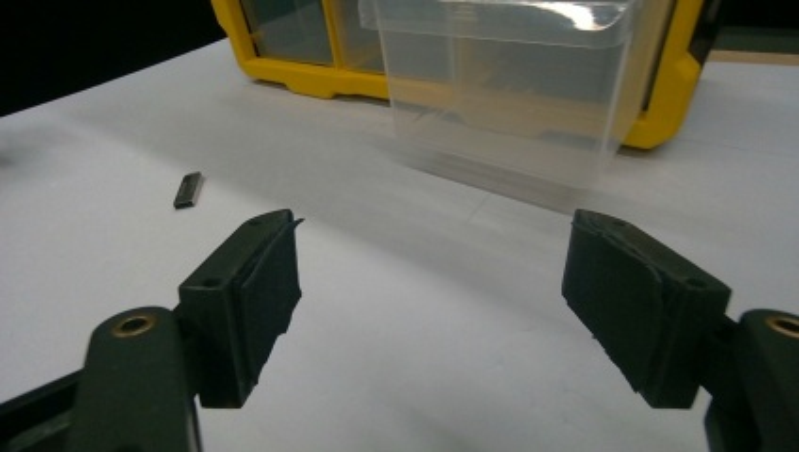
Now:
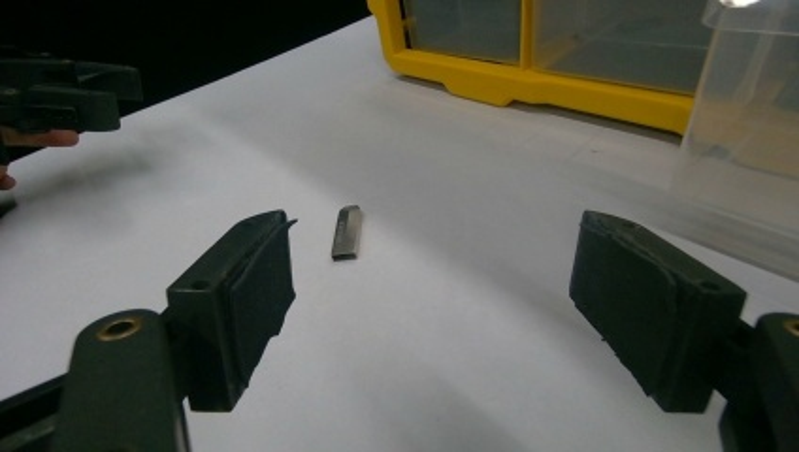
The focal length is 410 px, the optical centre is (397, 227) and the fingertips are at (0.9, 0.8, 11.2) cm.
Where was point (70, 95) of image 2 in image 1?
out of view
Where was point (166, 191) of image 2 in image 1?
[31, 178]
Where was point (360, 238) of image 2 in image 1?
[199, 192]
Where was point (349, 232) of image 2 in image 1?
[190, 188]
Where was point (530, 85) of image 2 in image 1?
[343, 80]
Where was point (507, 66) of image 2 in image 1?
[329, 67]
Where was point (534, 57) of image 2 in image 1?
[344, 59]
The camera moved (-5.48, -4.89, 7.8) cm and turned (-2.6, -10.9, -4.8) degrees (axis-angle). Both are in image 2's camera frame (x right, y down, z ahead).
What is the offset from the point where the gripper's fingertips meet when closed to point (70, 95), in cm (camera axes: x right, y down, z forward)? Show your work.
In image 1: out of view, so can't triangulate
Estimated depth ≈ 23.2 cm
Right of the camera ≈ -18.7 cm
Down from the camera ≈ -7.6 cm
From the fingertips = (right, down, depth) - fingertips = (-18.7, -7.6, 23.2) - (0.9, 0.8, 11.2) = (-19.6, -8.4, 12.0) cm
Between the fingers? no
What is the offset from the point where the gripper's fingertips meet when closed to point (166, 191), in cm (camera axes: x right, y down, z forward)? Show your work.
In image 1: (31, 178)
Lens distortion: small
With the camera's turn undone = (31, 178) rotated by (2.6, 10.9, 4.8) degrees = (155, 143)
Shift in y = 143 - 191 = -48 px
Pixels from centre = 143 - 227 = -84 px
Depth = (focal length · move down - pixels from centre · move ahead) / shift = (410 · (-4.89) - (-84) · 7.8) / (-48) = (-2004.9 - (-655.2)) / (-48) = -1349.7 / (-48) = 28.1 cm
Right of the camera = (x - centre x) · depth / focal length = (166 - 397) · 28.1 / 410 = -15.8 cm
Down from the camera = (y - centre y) · depth / focal length = (191 - 227) · 28.1 / 410 = -2.5 cm
From the fingertips = (right, down, depth) - fingertips = (-15.8, -2.5, 28.1) - (0.9, 0.8, 11.2) = (-16.7, -3.3, 16.9) cm
Between the fingers? no
